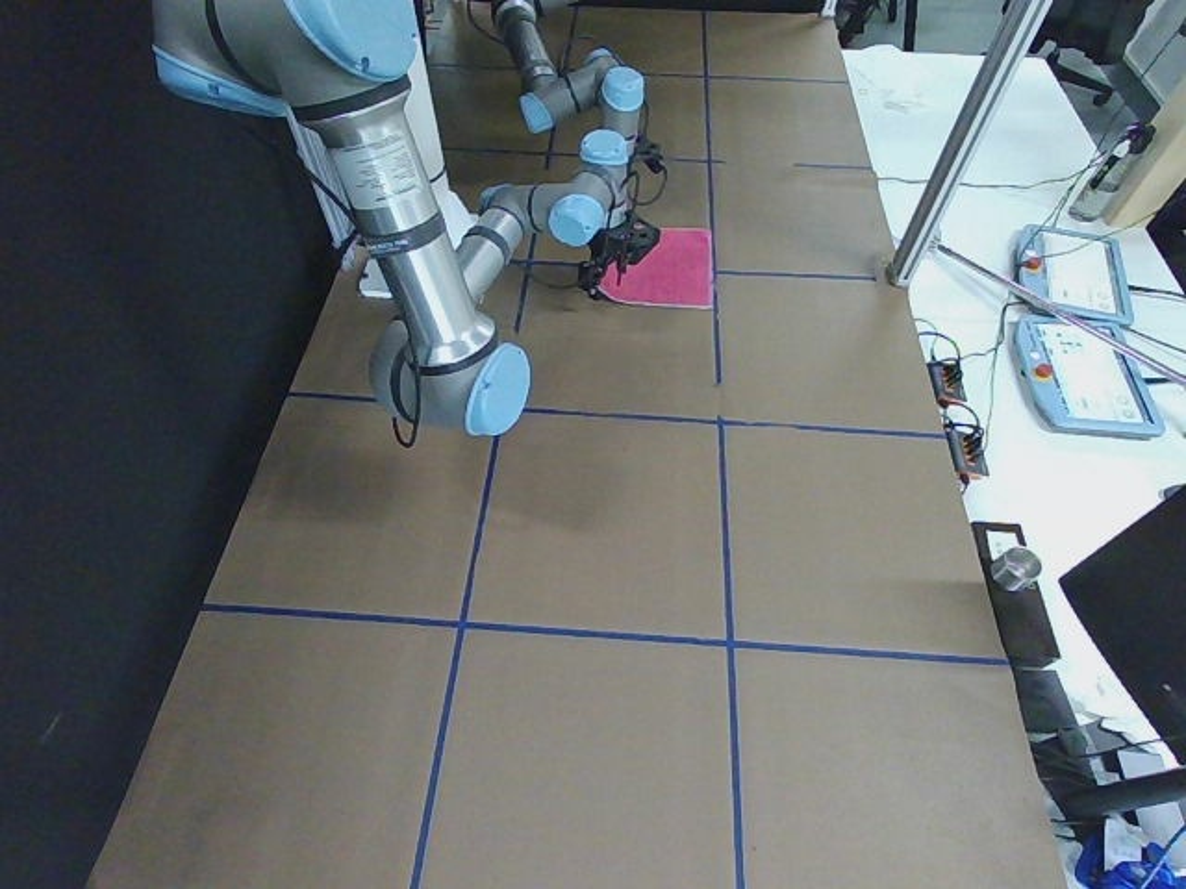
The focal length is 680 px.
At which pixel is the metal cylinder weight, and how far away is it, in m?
(1014, 569), 1.076 m
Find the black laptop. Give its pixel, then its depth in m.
(1131, 595), 0.880 m
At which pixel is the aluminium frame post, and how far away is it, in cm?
(1010, 67), 104.9 cm
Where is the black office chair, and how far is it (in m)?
(1101, 30), 2.971 m
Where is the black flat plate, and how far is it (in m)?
(1023, 617), 1.066 m
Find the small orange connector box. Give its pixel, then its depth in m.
(946, 375), 1.380 m
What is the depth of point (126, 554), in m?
0.99
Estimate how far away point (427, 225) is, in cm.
71.7
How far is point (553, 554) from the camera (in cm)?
108.6
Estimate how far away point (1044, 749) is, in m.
1.00
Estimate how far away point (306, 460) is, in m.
1.19
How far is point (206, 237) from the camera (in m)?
1.10
